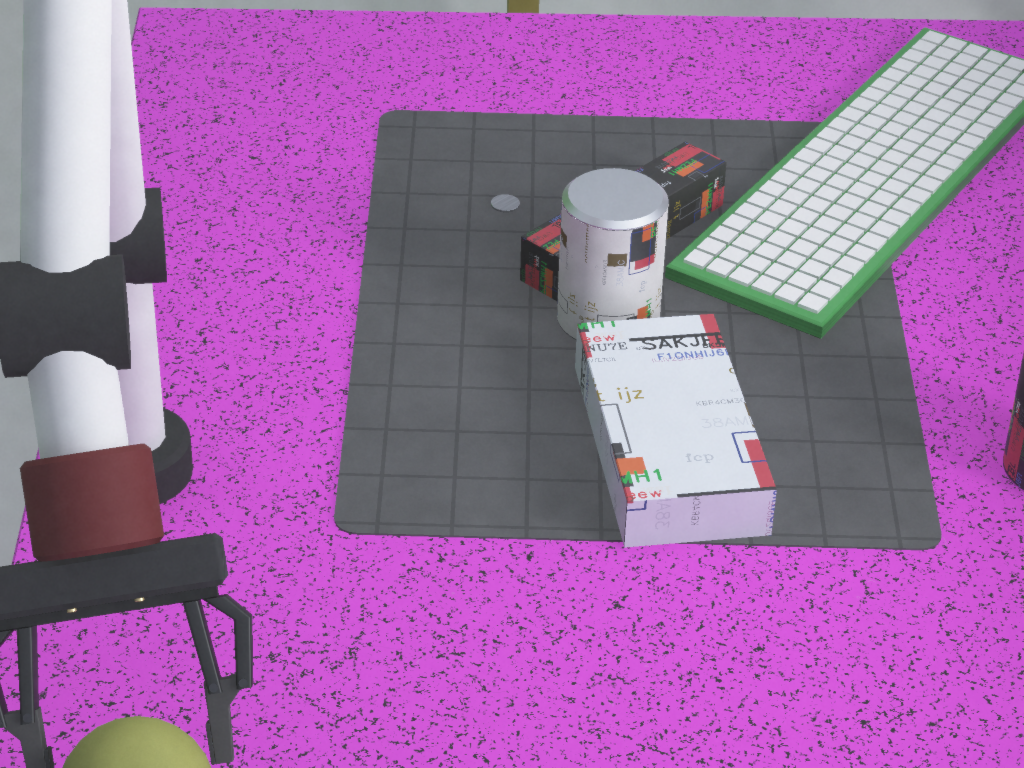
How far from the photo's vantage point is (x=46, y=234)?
1.195 meters

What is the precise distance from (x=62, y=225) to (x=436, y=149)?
731mm

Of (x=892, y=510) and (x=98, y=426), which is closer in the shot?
(x=98, y=426)

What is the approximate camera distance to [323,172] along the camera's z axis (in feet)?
6.142

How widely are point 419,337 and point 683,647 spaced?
1.158 ft

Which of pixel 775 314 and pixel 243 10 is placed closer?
pixel 775 314

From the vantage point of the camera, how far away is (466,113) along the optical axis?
194.3cm

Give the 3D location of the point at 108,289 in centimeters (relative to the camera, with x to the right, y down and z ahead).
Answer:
(-20.1, -4.7, 118.8)

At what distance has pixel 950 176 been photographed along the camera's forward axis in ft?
6.100

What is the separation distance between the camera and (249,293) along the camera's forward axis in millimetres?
1743

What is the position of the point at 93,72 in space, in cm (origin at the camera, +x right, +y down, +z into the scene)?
(-21.3, -15.8, 121.3)

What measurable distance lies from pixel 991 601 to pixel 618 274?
346mm

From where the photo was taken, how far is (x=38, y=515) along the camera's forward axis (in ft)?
3.893

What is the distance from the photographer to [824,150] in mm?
1879

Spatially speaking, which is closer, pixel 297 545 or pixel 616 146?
pixel 297 545

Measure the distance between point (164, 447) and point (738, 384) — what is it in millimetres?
384

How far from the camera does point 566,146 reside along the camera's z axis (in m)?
1.907
